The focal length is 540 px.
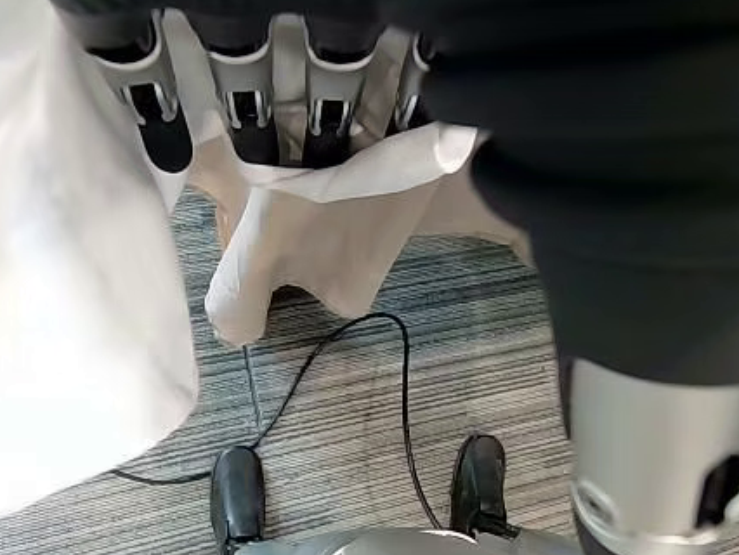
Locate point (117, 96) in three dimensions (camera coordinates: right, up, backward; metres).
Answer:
(-0.063, 0.045, -0.132)

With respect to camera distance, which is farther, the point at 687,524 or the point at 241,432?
the point at 241,432

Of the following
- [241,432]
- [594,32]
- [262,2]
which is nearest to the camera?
[594,32]

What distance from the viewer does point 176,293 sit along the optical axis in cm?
15.1

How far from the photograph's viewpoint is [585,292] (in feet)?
0.264

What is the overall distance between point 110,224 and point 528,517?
0.726m

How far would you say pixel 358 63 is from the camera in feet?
0.419

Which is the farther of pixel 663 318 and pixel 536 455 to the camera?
pixel 536 455

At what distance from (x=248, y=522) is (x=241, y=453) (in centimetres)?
7.9

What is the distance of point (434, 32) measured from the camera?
6.9cm

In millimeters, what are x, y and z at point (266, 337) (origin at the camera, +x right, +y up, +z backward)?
(-135, -77, -690)

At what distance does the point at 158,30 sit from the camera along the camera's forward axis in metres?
0.108

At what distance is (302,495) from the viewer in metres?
0.655

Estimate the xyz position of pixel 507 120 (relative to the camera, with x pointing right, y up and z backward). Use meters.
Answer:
(0.016, 0.019, -0.068)

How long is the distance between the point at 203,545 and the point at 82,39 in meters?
0.649

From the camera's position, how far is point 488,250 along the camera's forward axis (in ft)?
2.603

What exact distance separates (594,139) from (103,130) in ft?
0.393

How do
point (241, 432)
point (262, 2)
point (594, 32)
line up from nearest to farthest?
point (594, 32) → point (262, 2) → point (241, 432)

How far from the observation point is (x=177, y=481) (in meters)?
0.624

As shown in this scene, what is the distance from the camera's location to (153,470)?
0.621m

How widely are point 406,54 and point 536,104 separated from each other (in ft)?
0.273

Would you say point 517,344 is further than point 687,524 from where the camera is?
Yes

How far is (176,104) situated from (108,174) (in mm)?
25
